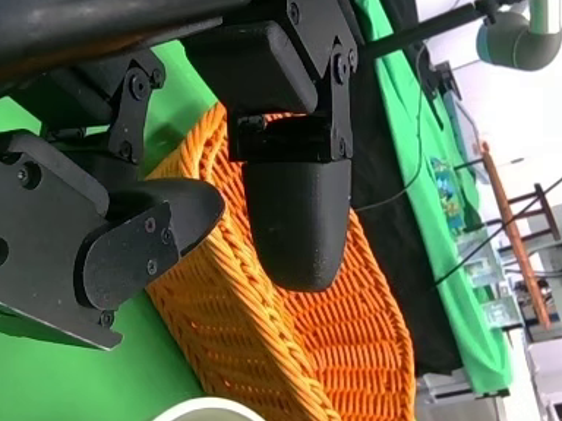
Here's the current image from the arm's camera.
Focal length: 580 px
quick check: point [347, 312] or point [476, 92] closer to cam?
(a) point [347, 312]
(b) point [476, 92]
a
I'm checking: point [460, 43] further than 80cm from the camera?
(a) No
(b) Yes
b
How far apart are point [485, 296] and point [347, 312] in real space, point to point?
(a) 62.0cm
(b) 136.3cm
(c) 299.4cm
a
is point [35, 420] nearer to camera compared to point [485, 296]
(a) No
(b) Yes
b
Depth comparison between point [558, 127] and point [507, 364]: which is farther?
(a) point [507, 364]
(b) point [558, 127]
b
how far between point [460, 43] and point [35, 420]
(a) 91.0cm
(b) 178.0cm
(c) 46.5cm
b
